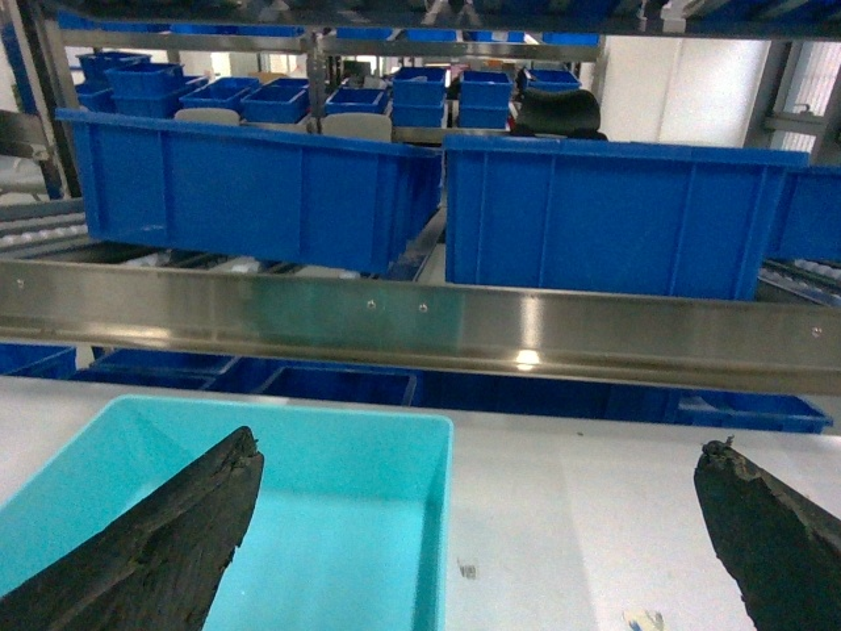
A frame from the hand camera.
The bin at (355, 500) is at a depth of 502 mm.
The horizontal offset in the image from the tool tip to the bin at (355, 500) is 84 mm left.
From the wrist cam's viewpoint, getting the tool on the bin at (355, 500) means going down.
